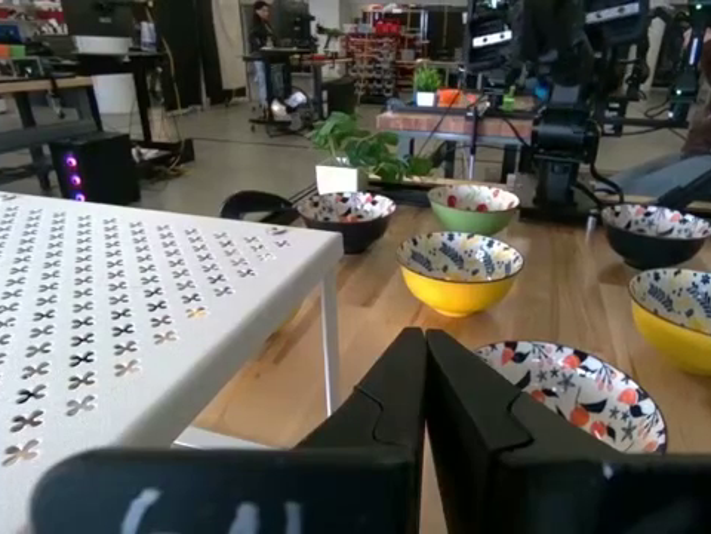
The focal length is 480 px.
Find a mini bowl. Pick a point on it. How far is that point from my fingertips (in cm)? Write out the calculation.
Where the fingertips would meet: at (431, 355), depth ~ 11.0 cm
Mini bowl: at (563, 376), depth ~ 31.5 cm
Ahead = object depth - fingertip depth = 31.5 - 11.0 = 20.5 cm
Right of the fingertips ~ 10.6 cm
Down from the fingertips ~ 5.0 cm
Straight-line distance = sqrt(ahead**2 + right**2 + down**2) = sqrt(20.5**2 + 10.6**2 + 5.0**2) = 23.6 cm
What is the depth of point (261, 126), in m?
5.158
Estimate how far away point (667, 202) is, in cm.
67.5
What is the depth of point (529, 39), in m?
0.492
